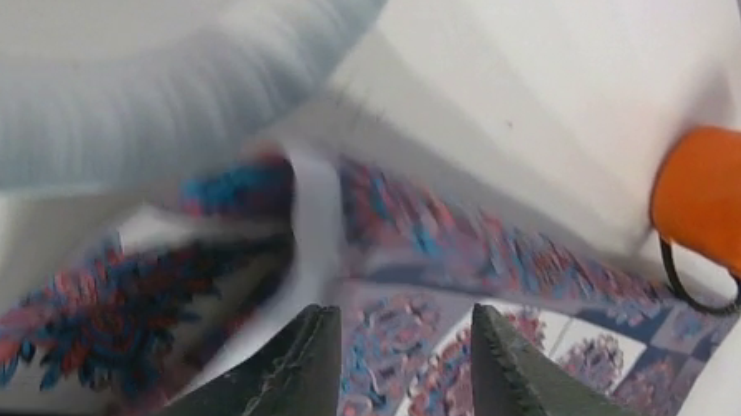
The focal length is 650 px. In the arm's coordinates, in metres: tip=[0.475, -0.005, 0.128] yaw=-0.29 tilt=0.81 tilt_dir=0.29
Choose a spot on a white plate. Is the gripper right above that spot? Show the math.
White plate: pixel (101, 7)
Spot straight below the gripper: (207, 189)
Gap right in the image ≈ -0.025 m
Gap up in the image ≈ 0.062 m
Image right, in the arm's axes = (cos(yaw), sin(yaw)) = (cos(-0.29), sin(-0.29)) = (0.958, -0.286)
Image up, in the arm's axes = (-sin(yaw), cos(yaw)) = (0.286, 0.958)
Move = gap right · image right + gap up · image up = -0.025 · (0.958, -0.286) + 0.062 · (0.286, 0.958) = (-0.006, 0.067) m
Target = tip + move = (0.475, -0.005) + (-0.006, 0.067) = (0.469, 0.062) m
Length of the move = √((-0.006)² + 0.067²) = 0.067 m
Lined up (within 0.02 m)? 0.067 ≥ 0.02, so no
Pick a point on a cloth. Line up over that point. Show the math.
Cloth: pixel (176, 294)
Spot straight below the gripper: (207, 189)
Gap right in the image ≈ -0.017 m
Gap up in the image ≈ -0.035 m
Image right, in the arm's axes = (cos(yaw), sin(yaw)) = (cos(-0.29), sin(-0.29)) = (0.958, -0.286)
Image up, in the arm's axes = (-sin(yaw), cos(yaw)) = (0.286, 0.958)
Move = gap right · image right + gap up · image up = -0.017 · (0.958, -0.286) + (-0.035) · (0.286, 0.958) = (-0.026, -0.029) m
Target = tip + move = (0.475, -0.005) + (-0.026, -0.029) = (0.449, -0.034) m
Length of the move = √((-0.026)² + (-0.029)²) = 0.039 m
Lined up before the move (within 0.02 m)? 0.039 ≥ 0.02, so no
